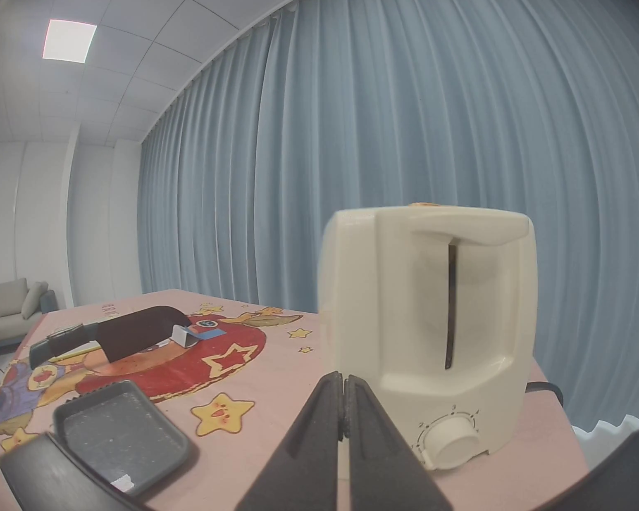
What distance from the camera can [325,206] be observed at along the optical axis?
95.0 centimetres

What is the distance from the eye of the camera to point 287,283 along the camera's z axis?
107.1cm

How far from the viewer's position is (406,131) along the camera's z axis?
731mm

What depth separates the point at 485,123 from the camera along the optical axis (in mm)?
596

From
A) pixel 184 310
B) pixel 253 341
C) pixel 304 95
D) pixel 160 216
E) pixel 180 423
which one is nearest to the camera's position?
pixel 180 423

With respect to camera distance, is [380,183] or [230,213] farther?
[230,213]

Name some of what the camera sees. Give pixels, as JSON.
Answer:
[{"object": "lever", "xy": [479, 228]}]

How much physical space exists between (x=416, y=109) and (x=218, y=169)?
1328mm

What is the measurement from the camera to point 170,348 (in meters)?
0.296

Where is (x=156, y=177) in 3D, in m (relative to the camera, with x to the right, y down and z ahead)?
(-2.023, -0.970, 2.264)

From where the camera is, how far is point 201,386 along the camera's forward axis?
0.661 feet

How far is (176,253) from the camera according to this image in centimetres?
190.7

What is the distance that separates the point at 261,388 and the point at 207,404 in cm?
5.8

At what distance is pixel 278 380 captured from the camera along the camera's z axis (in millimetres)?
216

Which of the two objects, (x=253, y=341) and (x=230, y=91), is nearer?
(x=253, y=341)

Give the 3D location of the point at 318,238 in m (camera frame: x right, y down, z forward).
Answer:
(-0.005, -0.076, 0.984)

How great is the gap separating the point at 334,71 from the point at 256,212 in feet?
2.830

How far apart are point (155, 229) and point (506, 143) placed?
3.149 metres
